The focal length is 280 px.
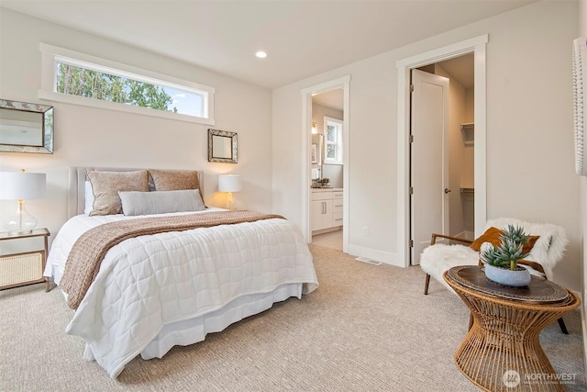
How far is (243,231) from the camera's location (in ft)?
7.19

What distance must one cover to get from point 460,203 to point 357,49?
3033 millimetres

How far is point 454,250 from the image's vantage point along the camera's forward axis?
96.3 inches

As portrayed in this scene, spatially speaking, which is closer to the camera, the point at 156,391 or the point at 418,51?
the point at 156,391

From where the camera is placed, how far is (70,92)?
3.13 meters

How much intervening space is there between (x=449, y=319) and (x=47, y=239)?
12.1ft

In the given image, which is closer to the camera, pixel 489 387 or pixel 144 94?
pixel 489 387

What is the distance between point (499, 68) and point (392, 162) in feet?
4.62

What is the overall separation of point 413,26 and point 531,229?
7.52 feet

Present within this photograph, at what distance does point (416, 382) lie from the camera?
1.48 metres

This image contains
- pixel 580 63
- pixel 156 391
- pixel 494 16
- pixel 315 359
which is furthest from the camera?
pixel 494 16

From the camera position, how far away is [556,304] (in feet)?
4.31

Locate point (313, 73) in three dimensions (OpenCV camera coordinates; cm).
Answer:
(31, -190, 438)

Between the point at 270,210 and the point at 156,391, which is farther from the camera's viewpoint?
the point at 270,210

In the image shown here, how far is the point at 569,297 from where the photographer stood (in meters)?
1.39

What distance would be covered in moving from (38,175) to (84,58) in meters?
1.49

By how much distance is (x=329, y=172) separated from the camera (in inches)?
260

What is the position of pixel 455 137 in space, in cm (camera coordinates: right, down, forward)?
(260, -94, 451)

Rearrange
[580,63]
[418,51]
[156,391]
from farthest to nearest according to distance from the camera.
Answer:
[418,51] > [156,391] > [580,63]

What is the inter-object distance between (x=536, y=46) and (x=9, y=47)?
5005mm

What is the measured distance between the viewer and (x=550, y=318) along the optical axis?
4.44ft

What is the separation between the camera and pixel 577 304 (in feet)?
4.26

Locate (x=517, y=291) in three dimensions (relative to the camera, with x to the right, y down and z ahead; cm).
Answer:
(115, 49, 144)
